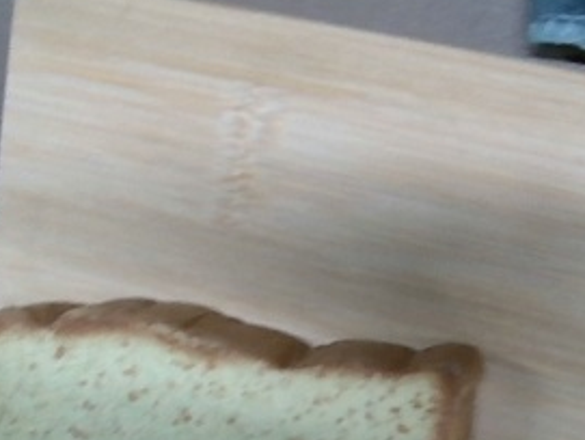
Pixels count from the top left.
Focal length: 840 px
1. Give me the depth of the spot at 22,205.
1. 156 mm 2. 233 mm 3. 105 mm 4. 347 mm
2. 233 mm
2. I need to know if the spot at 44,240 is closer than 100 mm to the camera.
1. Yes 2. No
2. No
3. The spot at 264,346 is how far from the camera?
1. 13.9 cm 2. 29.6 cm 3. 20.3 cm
3. 20.3 cm
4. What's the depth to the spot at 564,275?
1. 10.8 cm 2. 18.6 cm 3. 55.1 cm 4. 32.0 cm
2. 18.6 cm
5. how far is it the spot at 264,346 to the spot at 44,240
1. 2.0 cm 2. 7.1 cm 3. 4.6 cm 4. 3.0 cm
2. 7.1 cm
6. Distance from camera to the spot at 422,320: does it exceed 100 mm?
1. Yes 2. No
1. Yes
